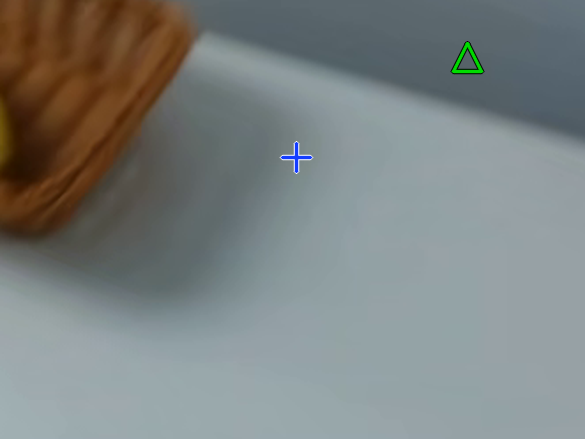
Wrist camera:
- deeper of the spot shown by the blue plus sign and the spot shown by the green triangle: The spot shown by the green triangle.
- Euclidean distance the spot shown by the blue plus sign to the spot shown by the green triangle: 0.234 metres.
